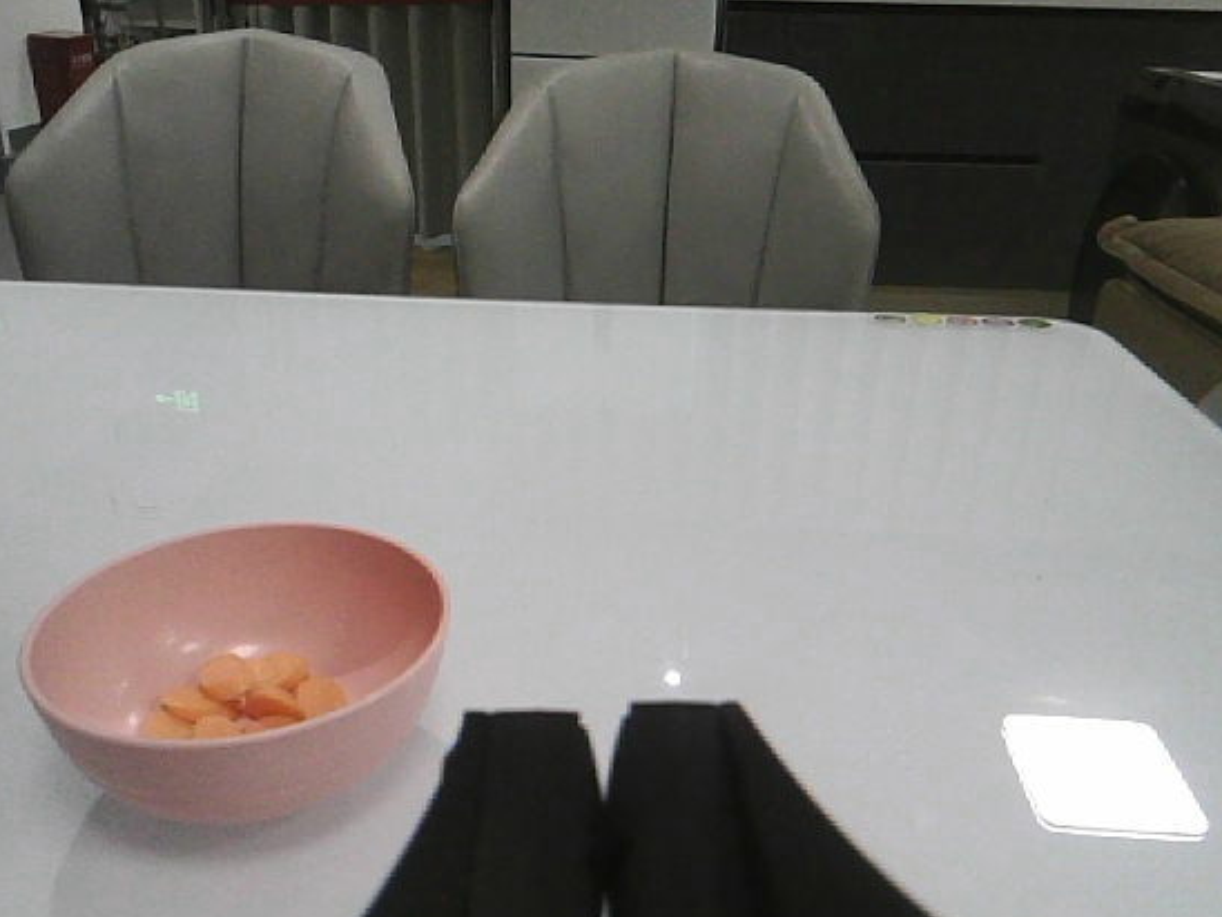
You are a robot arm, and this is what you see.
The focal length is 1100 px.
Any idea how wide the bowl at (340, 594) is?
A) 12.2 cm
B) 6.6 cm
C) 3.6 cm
A
